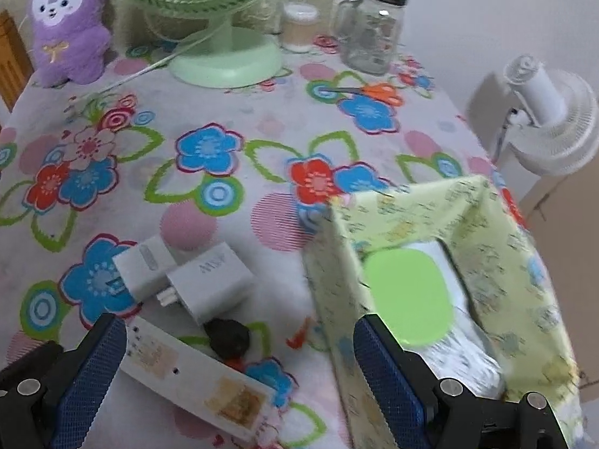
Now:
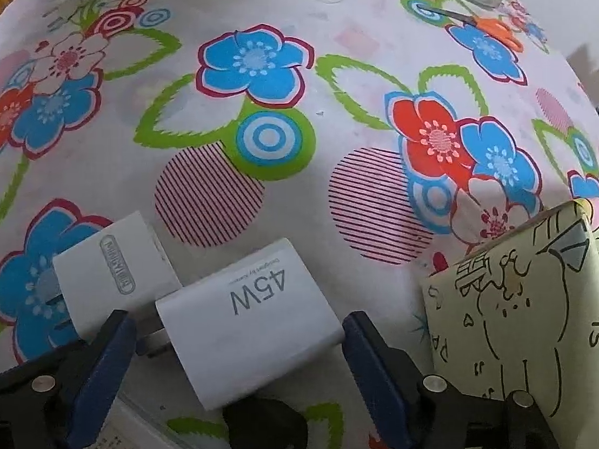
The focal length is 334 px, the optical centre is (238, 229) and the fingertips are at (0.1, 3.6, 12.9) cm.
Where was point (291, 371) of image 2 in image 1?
[235, 303]
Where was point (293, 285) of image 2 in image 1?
[229, 260]
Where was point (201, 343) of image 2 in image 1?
[191, 290]
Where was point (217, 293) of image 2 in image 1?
[194, 266]
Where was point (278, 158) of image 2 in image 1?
[223, 204]
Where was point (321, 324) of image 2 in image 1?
[246, 278]
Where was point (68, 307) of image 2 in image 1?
[124, 279]
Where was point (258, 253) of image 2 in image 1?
[211, 249]
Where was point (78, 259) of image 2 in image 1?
[128, 256]
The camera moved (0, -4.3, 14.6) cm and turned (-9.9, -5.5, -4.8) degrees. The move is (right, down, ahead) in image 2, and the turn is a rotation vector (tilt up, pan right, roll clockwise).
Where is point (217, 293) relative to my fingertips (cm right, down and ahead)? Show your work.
In image 1: (194, 266)
Lens distortion: small
Without the rotation = (194, 266) rotated by (9.9, 5.5, 4.8) degrees = (226, 206)
Shift in y = 206 - 293 = -87 px
Pixels from centre = 206 - 229 = -23 px
Depth = (focal length * move down - pixels from centre * move ahead) / shift = (334 * (-4.3) - (-23) * 14.6) / (-87) = (-1436.2 - (-335.8)) / (-87) = -1100.4 / (-87) = 12.6 cm
Right of the camera = (x - centre x) * depth / focal length = (217 - 238) * 12.6 / 334 = -0.8 cm
Down from the camera = (y - centre y) * depth / focal length = (293 - 229) * 12.6 / 334 = 2.4 cm
Offset = (right, down, depth) - fingertips = (-0.8, 2.4, 12.6) - (0.1, 3.6, 12.9) = (-0.9, -1.2, -0.3) cm
Between the fingers? maybe
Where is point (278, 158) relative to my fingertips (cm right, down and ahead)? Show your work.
In image 1: (223, 204)
Lens distortion: too large to triangulate
Depth by eye ≈ 16.8 cm
Right of the camera ≈ 2.1 cm
Down from the camera ≈ -3.7 cm
Offset = (right, down, depth) - fingertips = (2.1, -3.7, 16.8) - (0.1, 3.6, 12.9) = (2.0, -7.3, 3.9) cm
Between the fingers? no
